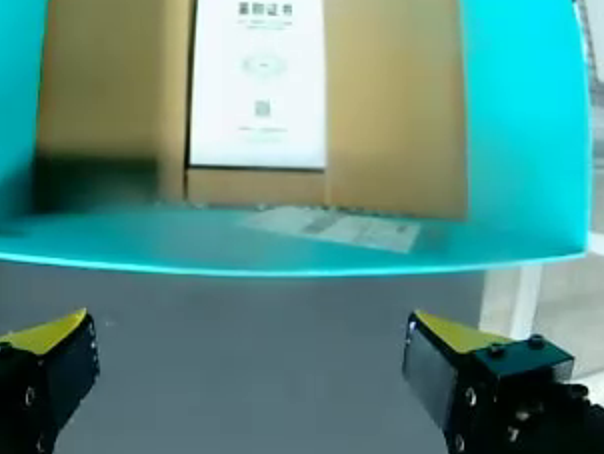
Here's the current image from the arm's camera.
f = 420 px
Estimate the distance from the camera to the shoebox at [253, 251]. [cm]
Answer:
22.1
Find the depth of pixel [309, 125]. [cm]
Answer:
34.2
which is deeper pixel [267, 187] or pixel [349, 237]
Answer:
pixel [267, 187]
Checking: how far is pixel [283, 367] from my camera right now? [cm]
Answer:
37.3
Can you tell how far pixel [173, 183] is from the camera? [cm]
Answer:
33.5
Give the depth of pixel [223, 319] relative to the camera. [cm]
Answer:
35.9
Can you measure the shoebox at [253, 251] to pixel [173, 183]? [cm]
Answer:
14.7
